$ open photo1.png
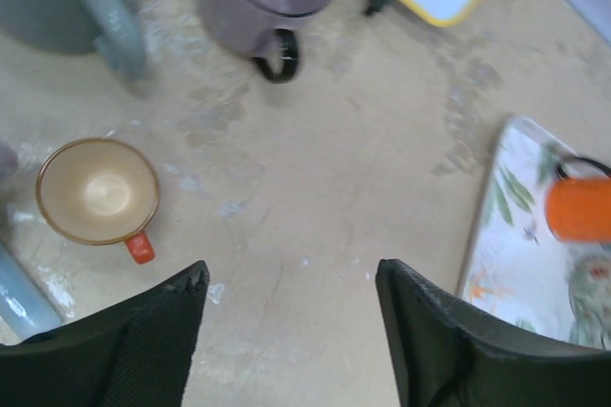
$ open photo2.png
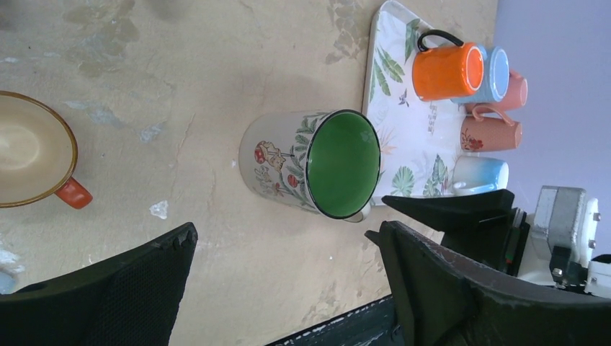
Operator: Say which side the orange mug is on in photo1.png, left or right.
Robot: left
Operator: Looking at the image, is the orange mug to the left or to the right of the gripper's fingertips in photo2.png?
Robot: right
